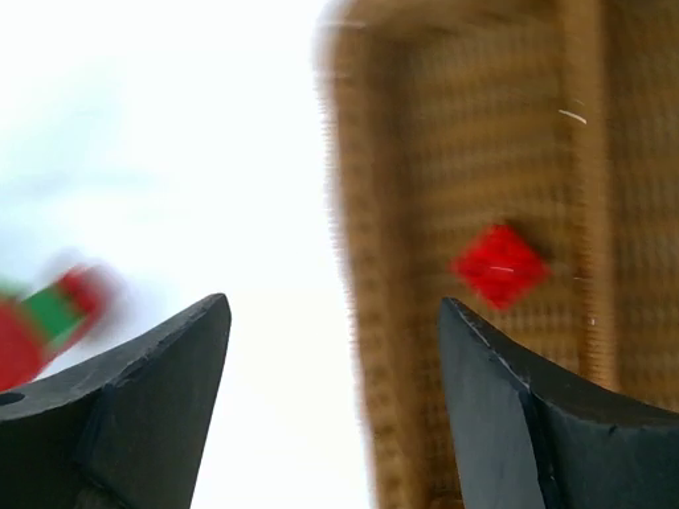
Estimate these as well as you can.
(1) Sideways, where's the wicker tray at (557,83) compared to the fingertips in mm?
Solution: right: 102
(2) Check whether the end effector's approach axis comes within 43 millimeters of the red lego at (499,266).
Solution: No.
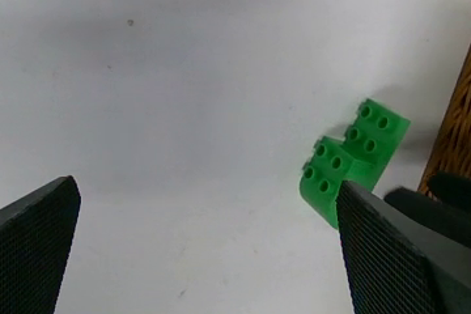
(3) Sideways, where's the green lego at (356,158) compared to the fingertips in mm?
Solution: right: 81
